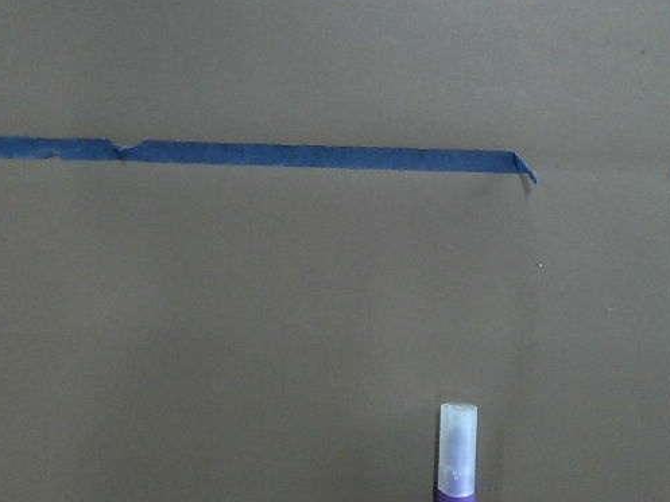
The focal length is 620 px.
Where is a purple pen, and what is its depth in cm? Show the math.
Pixel: (457, 456)
Endpoints: (438, 473), (474, 474)
Apparent size = sqrt((474 - 438)^2 + (474 - 473)^2) = 36 px
True size ≈ 1.5 cm
Depth = focal length * true size / apparent size = 620 * 1.5 / 36 = 25.8 cm
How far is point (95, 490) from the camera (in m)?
0.273
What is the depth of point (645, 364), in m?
0.275
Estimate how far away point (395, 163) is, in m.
0.279
